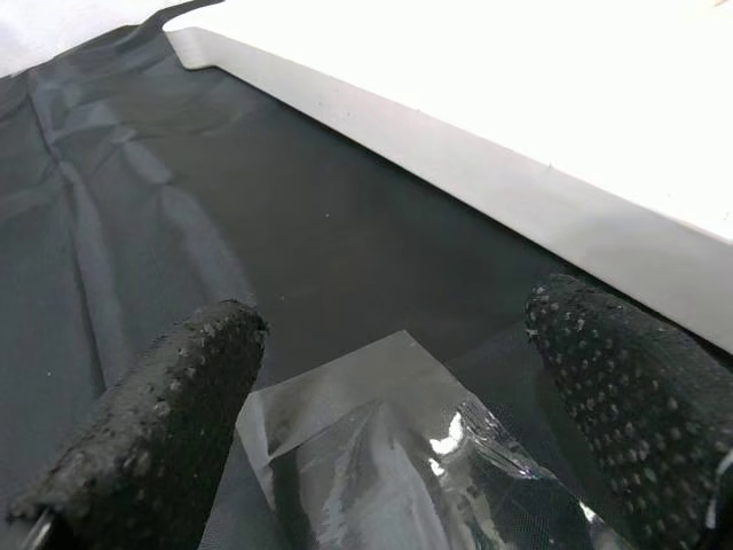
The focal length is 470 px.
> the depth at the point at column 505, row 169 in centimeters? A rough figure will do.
About 15 centimeters.
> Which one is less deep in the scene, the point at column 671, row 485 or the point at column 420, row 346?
The point at column 671, row 485, it seems.
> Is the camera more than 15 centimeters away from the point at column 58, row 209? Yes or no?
Yes.
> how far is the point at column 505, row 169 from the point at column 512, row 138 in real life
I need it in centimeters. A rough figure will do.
Around 1 centimeter, point to point.
